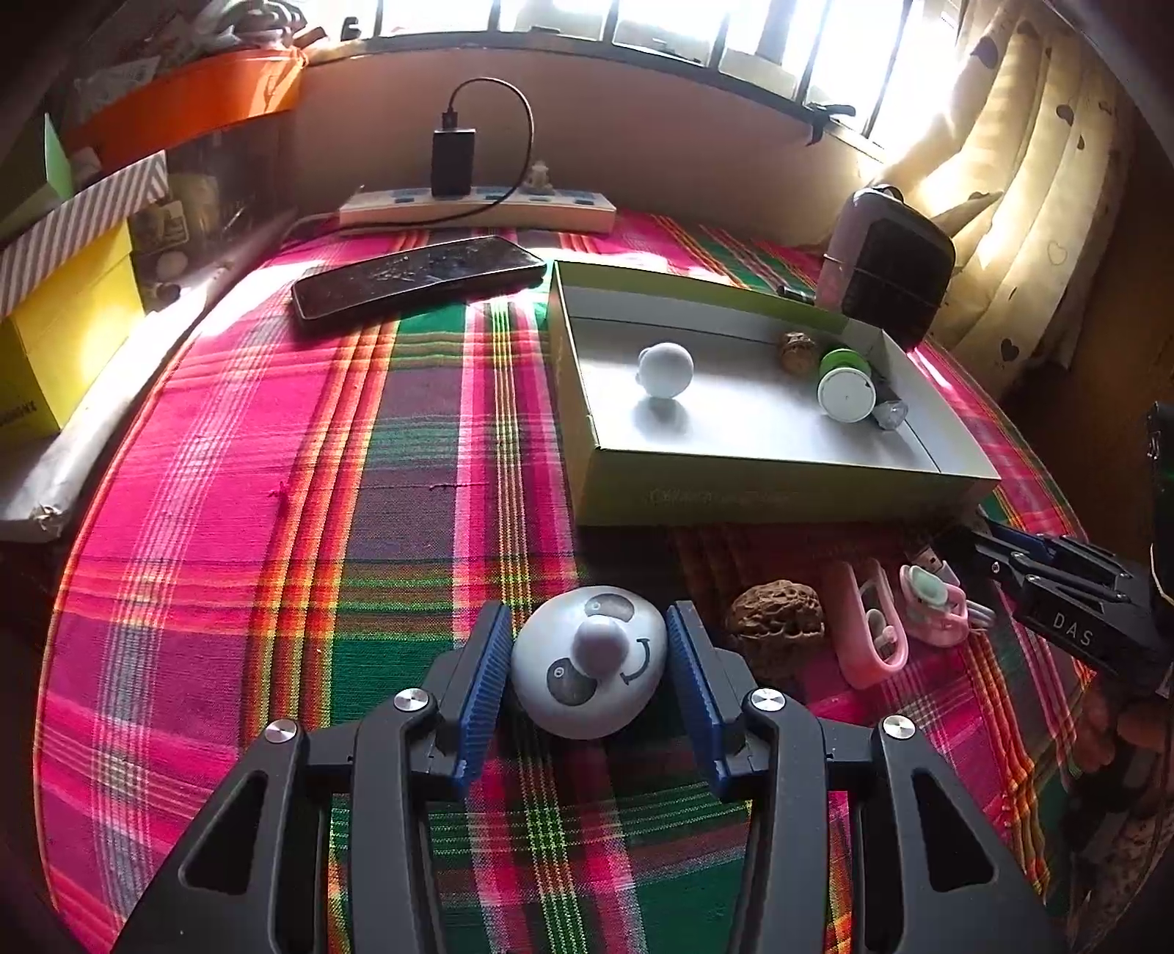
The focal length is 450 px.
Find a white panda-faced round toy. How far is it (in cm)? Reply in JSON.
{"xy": [588, 654], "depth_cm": 10.0}
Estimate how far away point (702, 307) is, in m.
0.244
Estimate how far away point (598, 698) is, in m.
0.100
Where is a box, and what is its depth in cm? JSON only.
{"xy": [780, 445], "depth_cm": 20.1}
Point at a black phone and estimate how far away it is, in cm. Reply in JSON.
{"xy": [467, 269], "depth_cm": 25.0}
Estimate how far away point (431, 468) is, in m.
0.160
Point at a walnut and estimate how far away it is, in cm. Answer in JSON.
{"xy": [776, 621], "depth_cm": 11.4}
